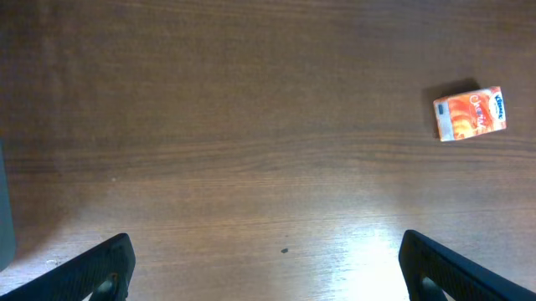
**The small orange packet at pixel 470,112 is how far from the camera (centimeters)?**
Seen from the camera, the small orange packet at pixel 470,112 lies at a depth of 31.8 cm.

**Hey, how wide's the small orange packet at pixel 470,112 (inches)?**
The span of the small orange packet at pixel 470,112 from edge to edge is 2.0 in.

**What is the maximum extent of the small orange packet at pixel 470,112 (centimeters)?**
Based on the photo, the length of the small orange packet at pixel 470,112 is estimated at 7.8 cm.

